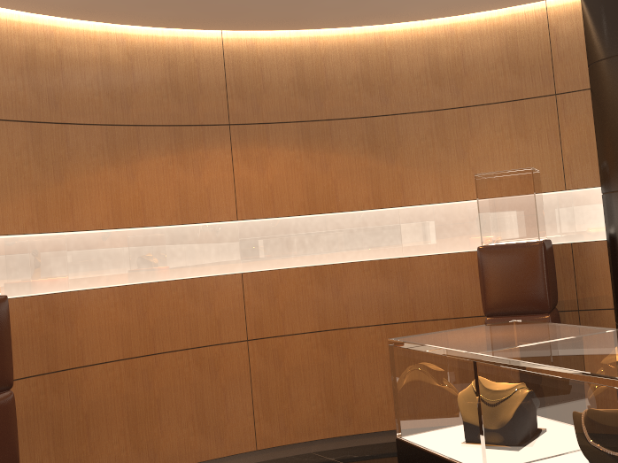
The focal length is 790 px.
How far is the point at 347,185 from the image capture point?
20.5 ft

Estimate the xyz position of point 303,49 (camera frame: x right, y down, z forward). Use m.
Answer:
(-0.05, -1.46, 6.25)

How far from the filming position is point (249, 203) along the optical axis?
6112 mm

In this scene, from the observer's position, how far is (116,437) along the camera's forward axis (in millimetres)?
5561

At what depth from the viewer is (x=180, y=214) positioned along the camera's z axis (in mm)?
5910

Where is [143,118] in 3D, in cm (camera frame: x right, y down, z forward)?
(-121, -83, 582)

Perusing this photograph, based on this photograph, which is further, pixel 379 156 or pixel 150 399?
pixel 379 156

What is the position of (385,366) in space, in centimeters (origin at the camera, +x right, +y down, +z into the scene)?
(61, 107, 623)

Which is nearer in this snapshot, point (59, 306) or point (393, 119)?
point (59, 306)

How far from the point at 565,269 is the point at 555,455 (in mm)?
4051

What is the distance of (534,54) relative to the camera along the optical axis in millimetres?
5988

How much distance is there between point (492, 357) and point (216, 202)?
3931 millimetres

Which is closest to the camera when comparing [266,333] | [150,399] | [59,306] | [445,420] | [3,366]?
[445,420]

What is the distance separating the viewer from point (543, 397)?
2.14 meters

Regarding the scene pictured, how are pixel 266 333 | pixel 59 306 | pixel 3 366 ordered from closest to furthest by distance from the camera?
pixel 3 366, pixel 59 306, pixel 266 333

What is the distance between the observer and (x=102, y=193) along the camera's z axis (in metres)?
5.61

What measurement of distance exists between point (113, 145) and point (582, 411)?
4.38 metres

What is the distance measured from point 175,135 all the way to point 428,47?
6.96 ft

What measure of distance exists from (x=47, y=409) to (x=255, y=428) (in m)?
1.56

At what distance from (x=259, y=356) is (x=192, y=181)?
143 centimetres

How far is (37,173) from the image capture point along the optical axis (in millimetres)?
5323

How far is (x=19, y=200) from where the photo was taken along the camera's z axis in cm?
522

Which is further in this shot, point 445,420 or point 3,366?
point 3,366
